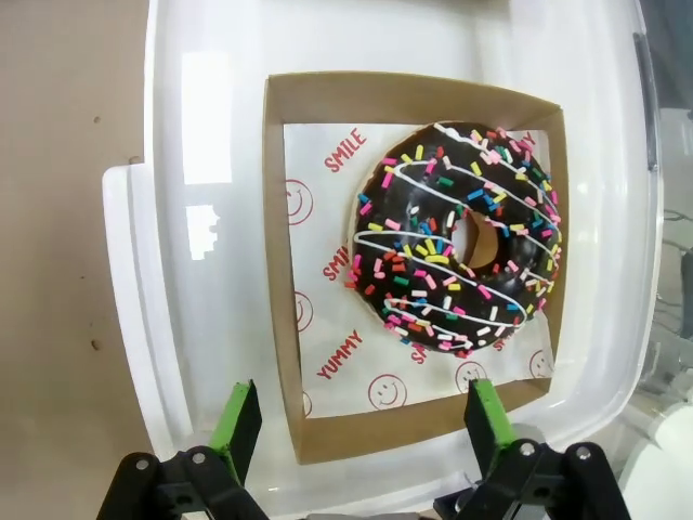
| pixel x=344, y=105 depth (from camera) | 13.4 cm. |
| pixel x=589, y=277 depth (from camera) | 18.1 cm. |
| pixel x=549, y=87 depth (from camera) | 15.2 cm. |
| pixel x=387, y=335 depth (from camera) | 16.4 cm. |
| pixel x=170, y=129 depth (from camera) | 13.1 cm. |
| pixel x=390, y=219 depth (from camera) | 13.4 cm. |
